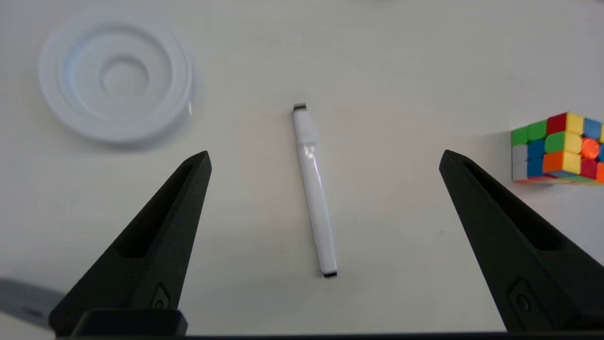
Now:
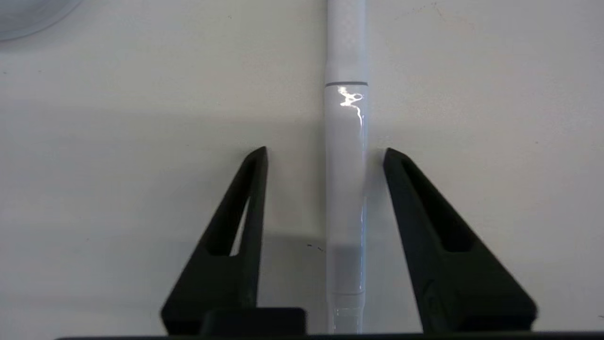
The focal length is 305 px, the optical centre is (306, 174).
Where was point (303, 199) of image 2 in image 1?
[298, 201]
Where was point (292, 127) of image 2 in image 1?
[288, 168]
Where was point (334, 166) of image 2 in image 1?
[310, 182]
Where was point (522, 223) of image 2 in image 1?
[398, 196]
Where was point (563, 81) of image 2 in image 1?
[398, 133]
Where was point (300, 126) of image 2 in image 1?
[291, 168]
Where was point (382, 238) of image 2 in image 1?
[338, 214]
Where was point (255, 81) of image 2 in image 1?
[268, 151]
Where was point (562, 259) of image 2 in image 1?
[420, 210]
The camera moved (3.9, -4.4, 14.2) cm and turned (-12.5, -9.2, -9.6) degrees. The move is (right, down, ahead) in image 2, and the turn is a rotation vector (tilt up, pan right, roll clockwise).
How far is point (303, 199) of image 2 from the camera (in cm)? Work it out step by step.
Same point in image 1: (298, 201)
Lens distortion: small
Corrected for the turn = (298, 201) rotated by (12.5, 9.2, 9.6) degrees = (348, 137)
Shift in y = 137 − 199 = -62 px
Pixels from centre = 137 − 174 = -37 px
Depth = (focal length × move down − pixels from centre × move ahead) ÷ shift = (305 × (-4.4) − (-37) × 14.2) ÷ (-62) = (-1342 − (-525.4)) ÷ (-62) = -816.6 ÷ (-62) = 13.2 cm
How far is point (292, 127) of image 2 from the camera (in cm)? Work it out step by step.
Same point in image 1: (288, 168)
Lens distortion: small
Corrected for the turn = (288, 168) rotated by (12.5, 9.2, 9.6) degrees = (344, 101)
Shift in x = 344 − 292 = 52 px
Pixels from centre = 344 − 306 = 38 px
Depth = (focal length × move right − pixels from centre × move ahead) ÷ shift = (305 × 3.9 − 38 × 14.2) ÷ 52 = (1189.5 − 539.6) ÷ 52 = 649.9 ÷ 52 = 12.5 cm
